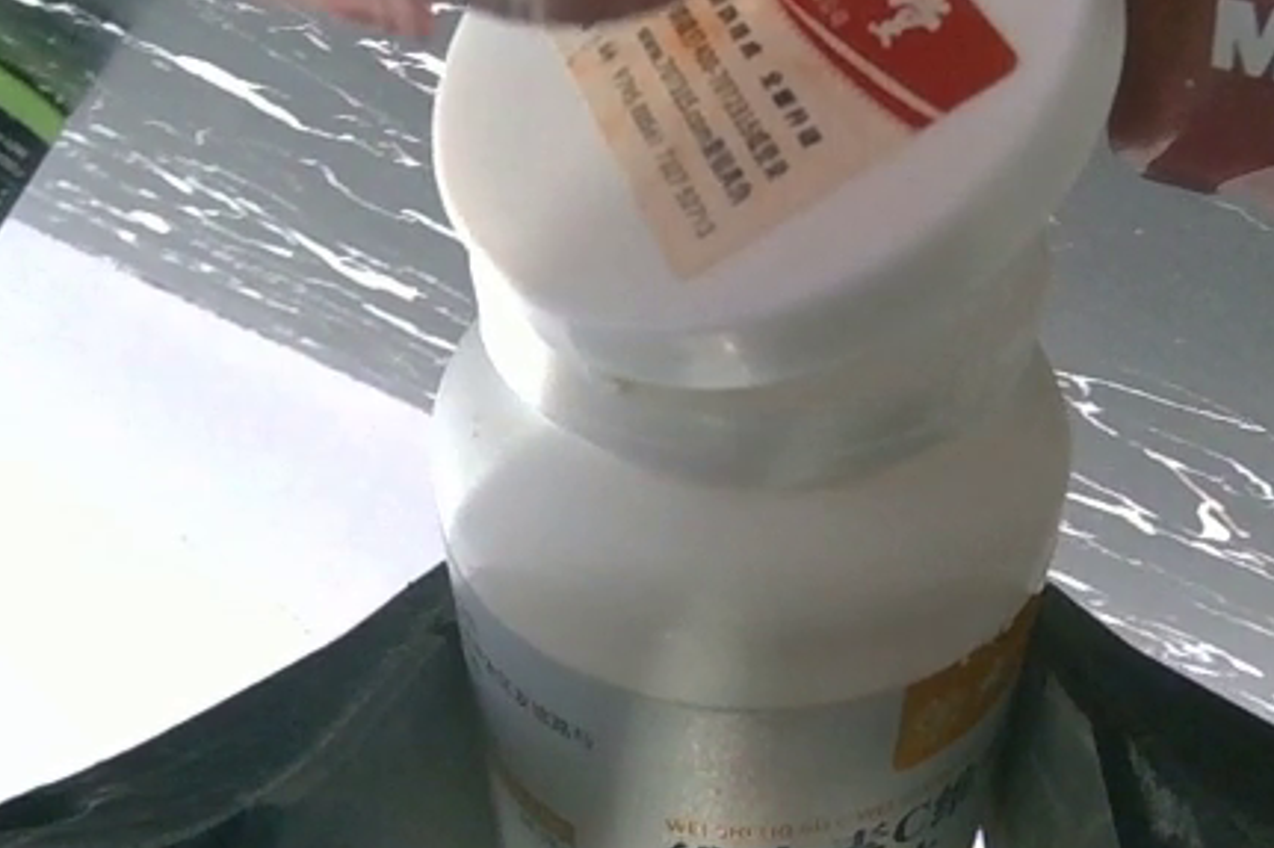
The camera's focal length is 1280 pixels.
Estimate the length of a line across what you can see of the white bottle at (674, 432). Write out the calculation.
Actual size ≈ 4.7 cm
Endpoints: (437, 402), (1065, 482)
Size in pixels = sqrt((1065 - 437)^2 + (482 - 402)^2) = 633 px
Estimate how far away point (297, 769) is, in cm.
8.3
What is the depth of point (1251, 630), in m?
0.306
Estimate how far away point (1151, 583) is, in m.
0.308
